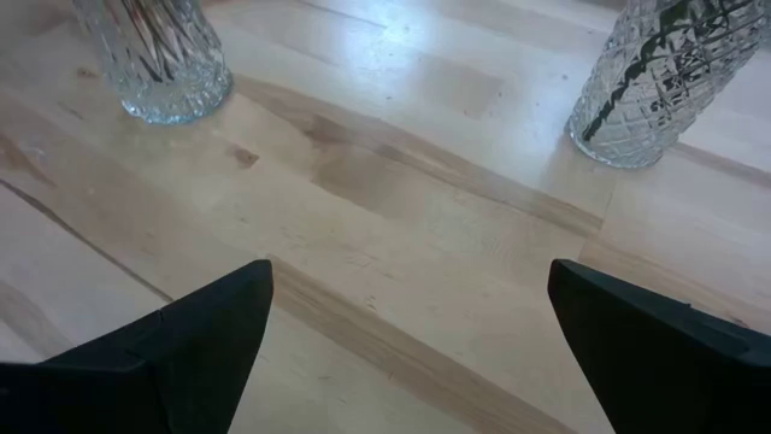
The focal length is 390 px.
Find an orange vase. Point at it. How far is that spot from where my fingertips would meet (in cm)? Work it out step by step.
Where the fingertips would meet: pixel (421, 279), depth ≈ 10.9 cm
Orange vase: pixel (157, 60), depth ≈ 21.0 cm
Ahead = object depth - fingertip depth = 21.0 - 10.9 = 10.1 cm
Right of the fingertips ≈ -13.3 cm
Down from the fingertips ≈ -10.1 cm
Distance = √(ahead² + right² + down²) = √(10.1² + (-13.3)² + (-10.1)²) = 19.5 cm
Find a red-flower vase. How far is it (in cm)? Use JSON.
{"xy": [643, 83], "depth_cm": 17.9}
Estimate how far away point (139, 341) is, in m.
0.063
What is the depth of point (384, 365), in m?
0.160
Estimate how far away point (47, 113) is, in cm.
24.4
